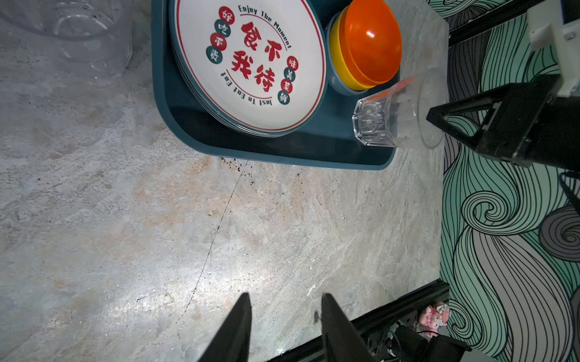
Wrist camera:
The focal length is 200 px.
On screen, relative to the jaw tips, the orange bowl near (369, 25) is higher.
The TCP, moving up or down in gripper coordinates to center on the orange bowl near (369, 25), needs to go 152 mm up.
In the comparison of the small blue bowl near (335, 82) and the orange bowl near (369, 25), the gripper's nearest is the small blue bowl.
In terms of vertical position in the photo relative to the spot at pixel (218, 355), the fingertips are further up.
